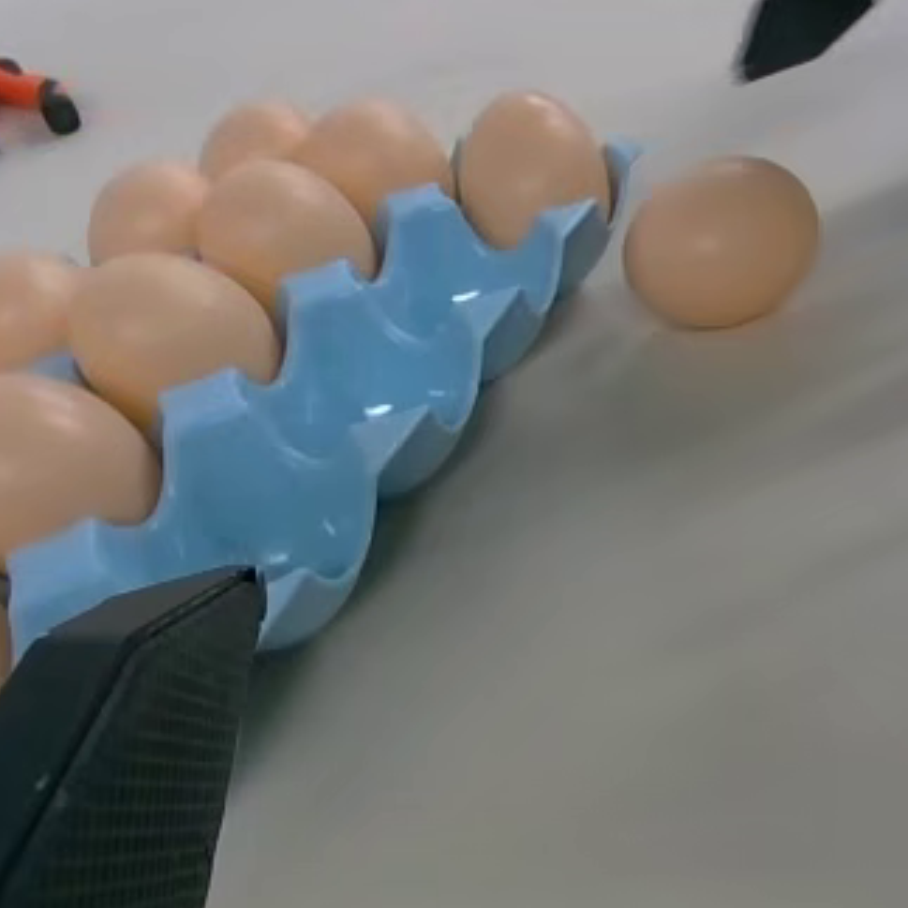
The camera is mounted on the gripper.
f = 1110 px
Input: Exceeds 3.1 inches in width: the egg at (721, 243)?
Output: nope
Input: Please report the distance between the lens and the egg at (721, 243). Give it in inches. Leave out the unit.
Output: 11.2
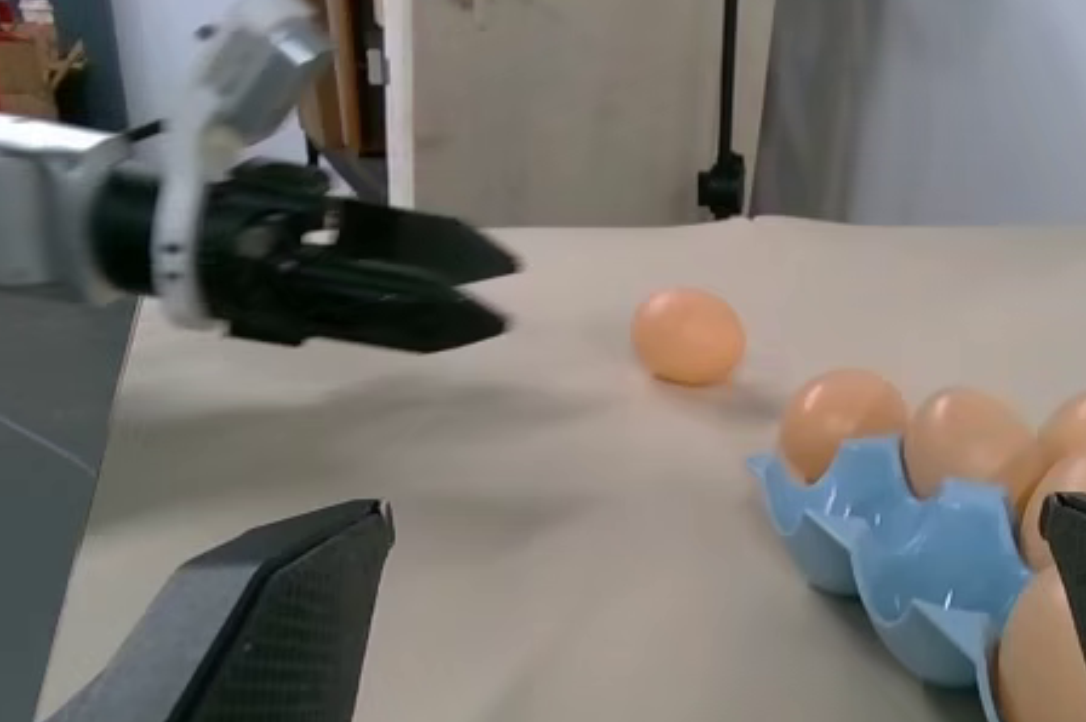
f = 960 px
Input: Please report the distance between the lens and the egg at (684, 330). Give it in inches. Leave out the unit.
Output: 16.3
